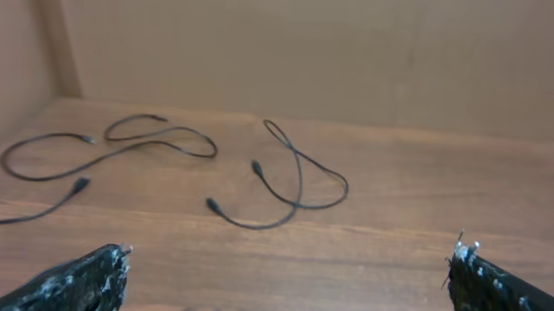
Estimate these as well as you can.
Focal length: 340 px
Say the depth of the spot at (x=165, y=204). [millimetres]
About 590 millimetres from the camera.
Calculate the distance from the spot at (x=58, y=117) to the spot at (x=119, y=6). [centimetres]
~29.4 centimetres
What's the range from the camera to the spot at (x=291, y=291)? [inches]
Somewhere near 18.5 inches.
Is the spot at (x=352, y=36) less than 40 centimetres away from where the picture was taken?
Nope
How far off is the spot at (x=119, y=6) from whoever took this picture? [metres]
I'd say 0.749 metres.
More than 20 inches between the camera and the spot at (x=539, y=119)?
Yep
